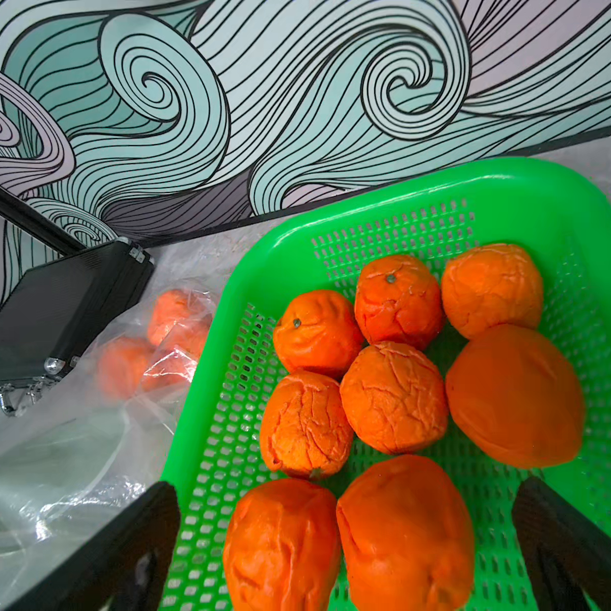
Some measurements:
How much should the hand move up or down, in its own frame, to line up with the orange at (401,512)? 7.8 centimetres down
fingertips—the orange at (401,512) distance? 9.7 centimetres
